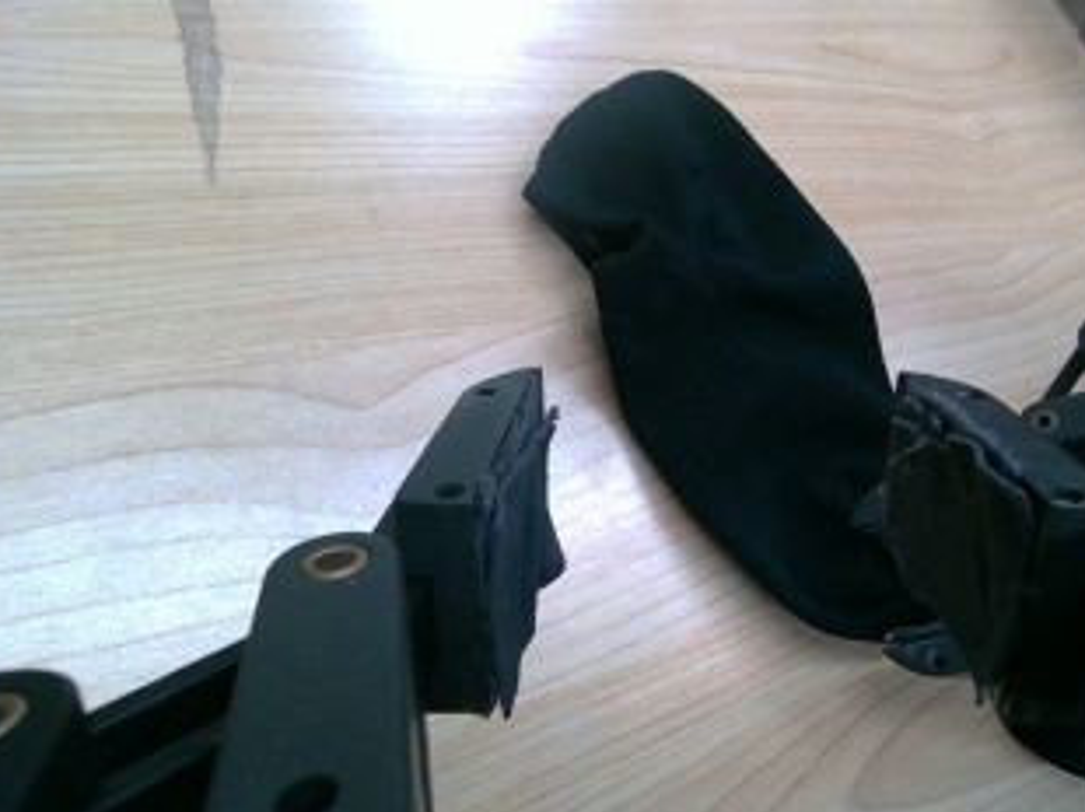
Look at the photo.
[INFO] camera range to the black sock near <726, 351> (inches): 8
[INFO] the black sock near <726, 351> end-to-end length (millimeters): 165
